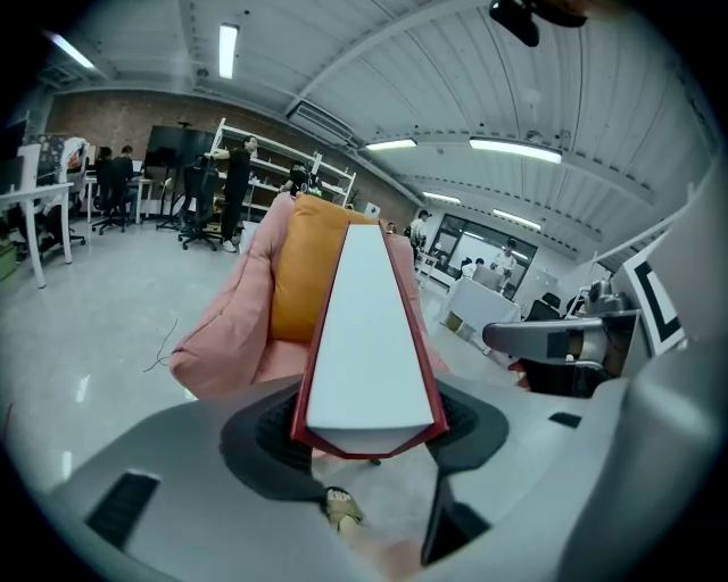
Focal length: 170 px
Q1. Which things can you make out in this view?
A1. There is a pink armchair with an orange cushion, a white object with red edges, desks, office chairs, shelves, ceiling lights and several people.

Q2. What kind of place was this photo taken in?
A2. It looks like an open office or workshop with a shiny pale floor, a brick wall and a white ribbed ceiling.

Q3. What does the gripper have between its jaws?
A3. A long white object with dark red edges

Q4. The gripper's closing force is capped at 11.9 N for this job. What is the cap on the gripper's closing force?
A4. 11.9 N

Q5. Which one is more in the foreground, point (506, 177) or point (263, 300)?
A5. Point (263, 300)

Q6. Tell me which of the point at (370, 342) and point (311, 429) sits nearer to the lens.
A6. Point (311, 429)

